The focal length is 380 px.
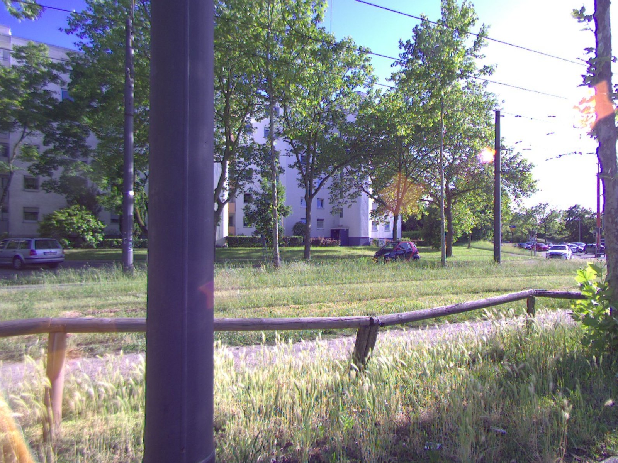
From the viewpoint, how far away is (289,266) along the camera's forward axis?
1550 cm

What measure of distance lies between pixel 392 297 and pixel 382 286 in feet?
5.38

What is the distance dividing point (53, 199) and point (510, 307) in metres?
41.2

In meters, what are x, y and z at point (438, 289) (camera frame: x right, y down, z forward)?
(3.41, 1.46, 9.80)

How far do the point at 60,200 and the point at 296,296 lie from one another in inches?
1474

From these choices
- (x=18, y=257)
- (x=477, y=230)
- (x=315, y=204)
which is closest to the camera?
(x=18, y=257)

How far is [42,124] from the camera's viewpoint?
2669cm

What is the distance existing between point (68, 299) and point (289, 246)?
29.7 metres

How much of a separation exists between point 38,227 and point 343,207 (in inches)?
1343

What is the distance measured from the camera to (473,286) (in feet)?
33.9

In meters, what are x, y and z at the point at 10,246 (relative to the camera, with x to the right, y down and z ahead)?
(-13.70, 0.68, 18.36)

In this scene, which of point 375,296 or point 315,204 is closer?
point 375,296

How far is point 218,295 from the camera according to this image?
8377mm

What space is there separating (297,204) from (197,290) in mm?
41814

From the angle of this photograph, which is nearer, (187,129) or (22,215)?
(187,129)

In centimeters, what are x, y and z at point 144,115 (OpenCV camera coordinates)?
(-78, -53, 186)

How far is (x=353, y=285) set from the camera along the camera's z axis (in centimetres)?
983

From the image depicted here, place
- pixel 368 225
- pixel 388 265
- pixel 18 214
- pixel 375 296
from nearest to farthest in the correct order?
1. pixel 375 296
2. pixel 388 265
3. pixel 18 214
4. pixel 368 225

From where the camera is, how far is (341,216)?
177ft

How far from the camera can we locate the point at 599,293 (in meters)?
4.17

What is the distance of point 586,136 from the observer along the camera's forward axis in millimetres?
4381

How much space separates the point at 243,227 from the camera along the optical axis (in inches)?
1859
